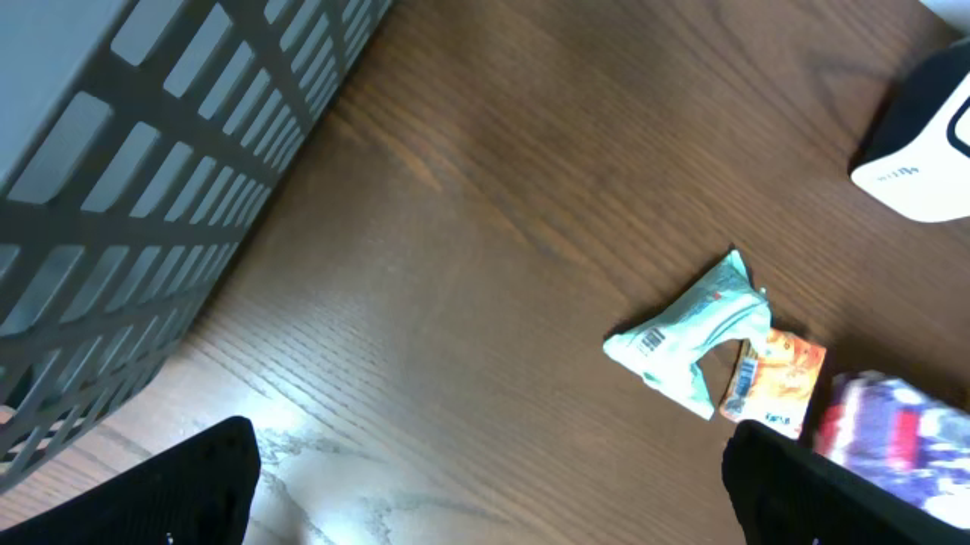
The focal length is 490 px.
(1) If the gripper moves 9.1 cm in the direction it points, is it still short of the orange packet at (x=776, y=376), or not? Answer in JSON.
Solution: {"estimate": true}
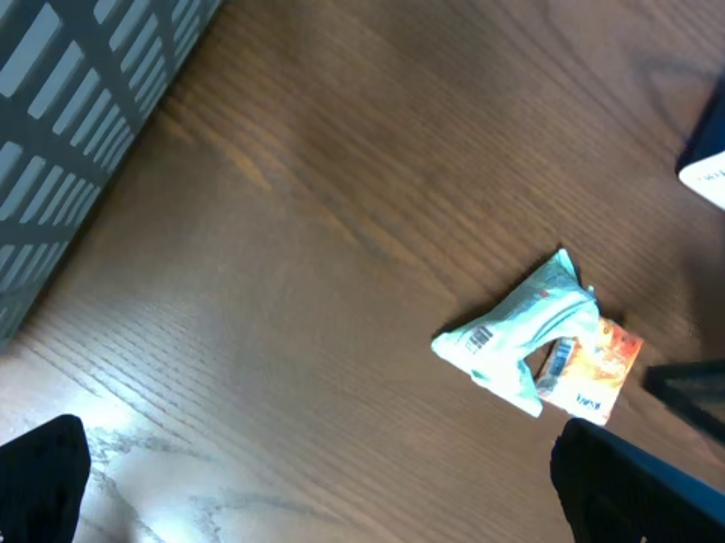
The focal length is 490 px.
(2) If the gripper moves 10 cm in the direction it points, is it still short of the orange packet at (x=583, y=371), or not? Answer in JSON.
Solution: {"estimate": true}
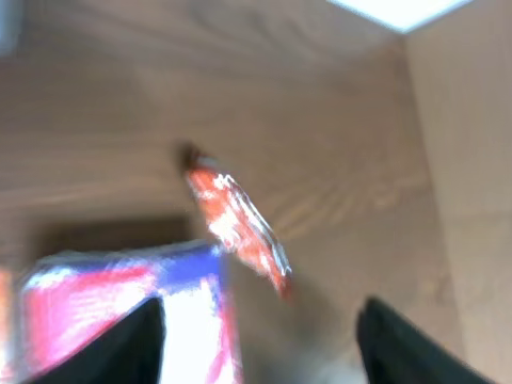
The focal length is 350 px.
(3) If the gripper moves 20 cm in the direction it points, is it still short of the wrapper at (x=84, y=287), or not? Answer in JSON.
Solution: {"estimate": false}
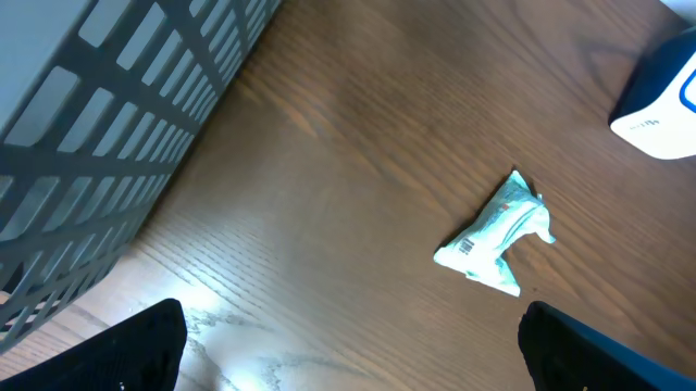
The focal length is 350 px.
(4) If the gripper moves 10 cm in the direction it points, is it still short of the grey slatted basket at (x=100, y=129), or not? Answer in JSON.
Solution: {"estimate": false}
